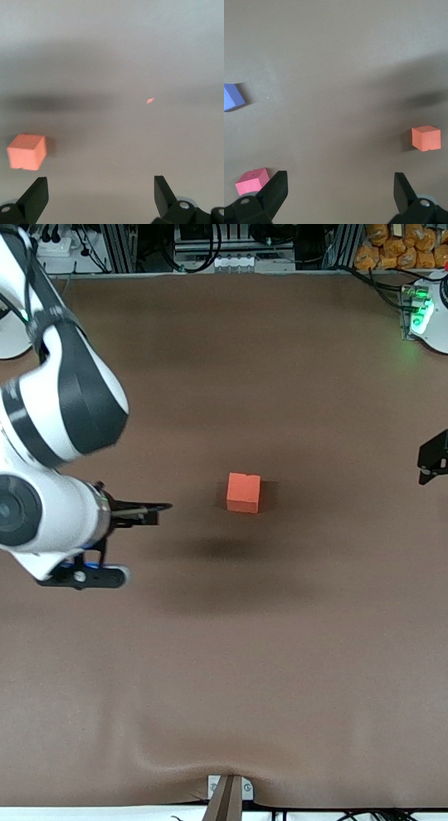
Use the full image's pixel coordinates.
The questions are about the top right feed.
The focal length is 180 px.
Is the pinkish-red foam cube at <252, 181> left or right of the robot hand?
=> left
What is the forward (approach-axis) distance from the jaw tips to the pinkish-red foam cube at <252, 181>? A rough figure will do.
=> 30 cm
